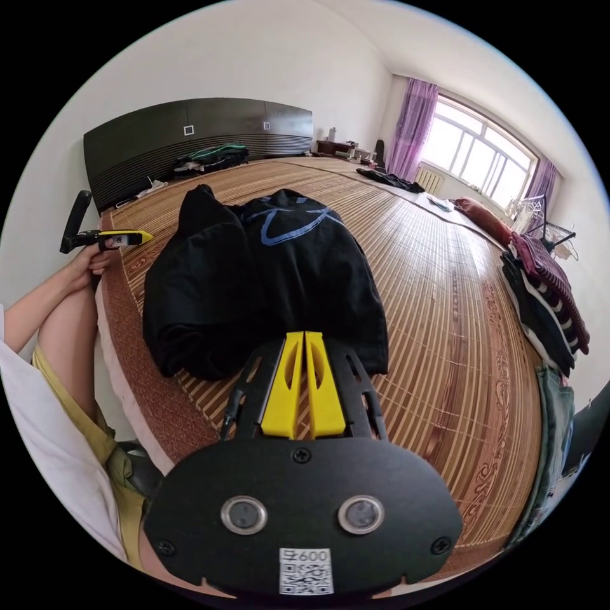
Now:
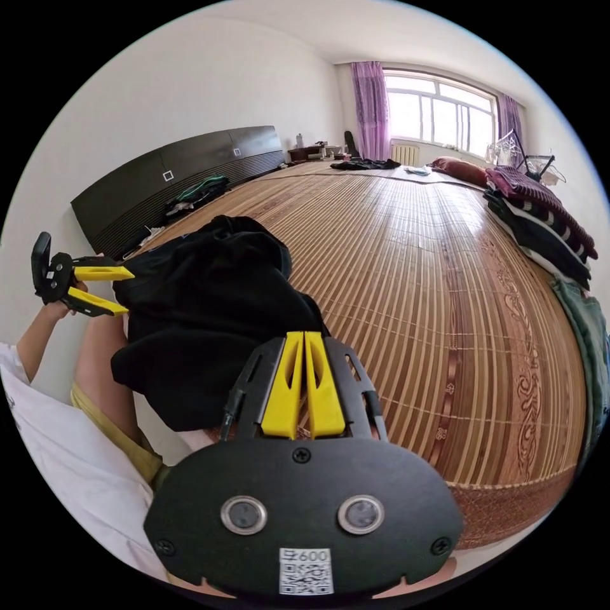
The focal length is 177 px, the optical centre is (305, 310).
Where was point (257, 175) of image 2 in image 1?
[278, 155]
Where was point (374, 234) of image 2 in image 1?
[391, 268]
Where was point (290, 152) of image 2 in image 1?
[318, 143]
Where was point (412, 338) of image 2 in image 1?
[405, 408]
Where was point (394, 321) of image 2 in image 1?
[393, 385]
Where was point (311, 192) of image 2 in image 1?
[332, 193]
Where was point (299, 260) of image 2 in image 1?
hidden
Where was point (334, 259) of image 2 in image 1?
hidden
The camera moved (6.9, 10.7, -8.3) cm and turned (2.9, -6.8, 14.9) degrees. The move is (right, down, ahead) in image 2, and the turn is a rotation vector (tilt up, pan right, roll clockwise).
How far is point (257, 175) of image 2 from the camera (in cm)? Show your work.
Match in image 1: (278, 155)
Lens distortion: too large to triangulate
Estimated depth ≈ 321.0 cm
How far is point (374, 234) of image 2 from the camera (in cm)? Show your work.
Match in image 1: (391, 268)
Lens distortion: too large to triangulate
Estimated depth ≈ 72.1 cm
